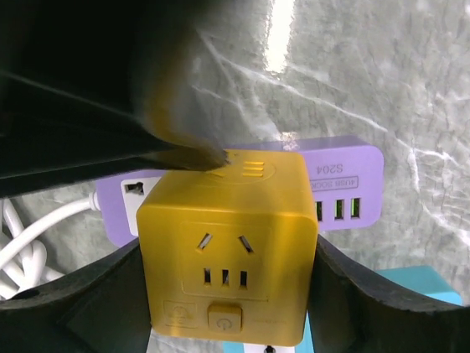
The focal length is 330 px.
(1) is the yellow cube adapter thinner than 1 inch across
Return a boolean.
Solution: false
(2) What is the distance between the camera and the purple power strip near (345, 166)?
Solution: 7.1 inches
(3) What is the distance between the purple power strip near (345, 166) and the yellow cube adapter near (228, 233), measured point to point?
Solution: 3.9 inches
(4) What is the distance between the camera and the yellow cube adapter?
Solution: 4.1 inches
